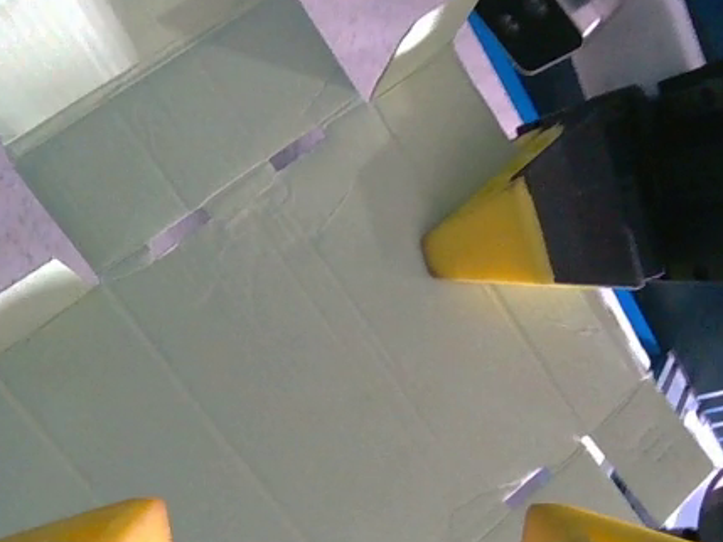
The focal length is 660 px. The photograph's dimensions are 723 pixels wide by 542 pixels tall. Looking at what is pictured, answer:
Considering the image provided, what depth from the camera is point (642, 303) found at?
0.751 metres

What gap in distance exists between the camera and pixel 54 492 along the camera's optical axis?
0.566 ft

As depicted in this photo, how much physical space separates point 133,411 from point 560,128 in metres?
0.159

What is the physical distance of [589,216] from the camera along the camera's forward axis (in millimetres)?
211

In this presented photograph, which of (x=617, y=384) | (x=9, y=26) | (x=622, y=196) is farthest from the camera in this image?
(x=617, y=384)

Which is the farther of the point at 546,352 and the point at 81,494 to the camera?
the point at 546,352

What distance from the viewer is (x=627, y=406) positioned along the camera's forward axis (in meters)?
0.243

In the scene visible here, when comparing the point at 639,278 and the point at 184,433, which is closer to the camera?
the point at 184,433

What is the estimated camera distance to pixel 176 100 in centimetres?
19.1

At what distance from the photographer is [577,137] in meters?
0.210

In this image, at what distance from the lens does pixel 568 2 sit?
0.750 ft

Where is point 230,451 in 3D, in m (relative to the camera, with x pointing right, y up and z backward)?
(-0.039, -0.054, -0.192)

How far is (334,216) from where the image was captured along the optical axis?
0.679 ft

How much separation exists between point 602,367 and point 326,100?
0.136m

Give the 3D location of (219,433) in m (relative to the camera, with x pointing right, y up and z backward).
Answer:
(-0.042, -0.048, -0.191)

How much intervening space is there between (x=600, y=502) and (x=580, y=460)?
0.062 feet

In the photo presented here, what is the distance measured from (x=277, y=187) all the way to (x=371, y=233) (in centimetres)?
3.3

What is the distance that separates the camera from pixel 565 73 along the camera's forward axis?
718mm

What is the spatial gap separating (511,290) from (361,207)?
0.197ft

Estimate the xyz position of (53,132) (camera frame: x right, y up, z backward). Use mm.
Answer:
(-86, 39, -180)

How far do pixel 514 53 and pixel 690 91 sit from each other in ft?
0.231

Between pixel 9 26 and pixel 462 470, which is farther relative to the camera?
pixel 462 470

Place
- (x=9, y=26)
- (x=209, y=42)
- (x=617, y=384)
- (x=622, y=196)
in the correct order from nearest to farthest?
(x=9, y=26) → (x=209, y=42) → (x=622, y=196) → (x=617, y=384)
